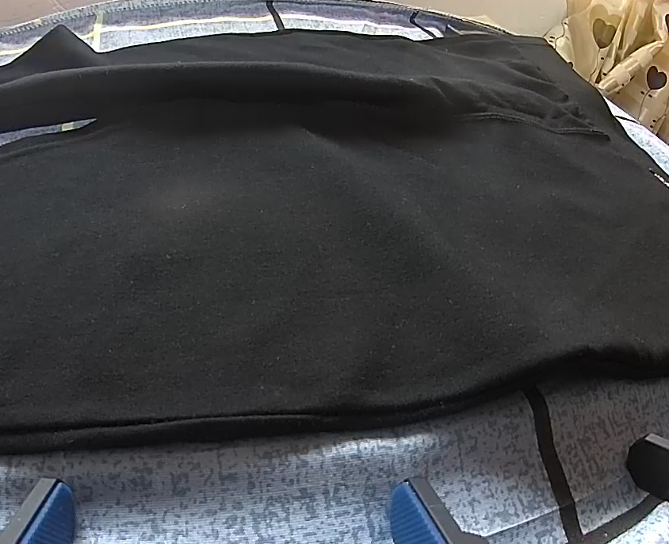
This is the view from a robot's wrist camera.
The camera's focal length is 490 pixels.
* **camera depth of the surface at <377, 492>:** 115 mm
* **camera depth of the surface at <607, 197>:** 250 mm
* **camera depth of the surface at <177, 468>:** 109 mm
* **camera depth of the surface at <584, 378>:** 153 mm
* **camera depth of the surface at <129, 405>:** 116 mm
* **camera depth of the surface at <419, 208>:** 201 mm
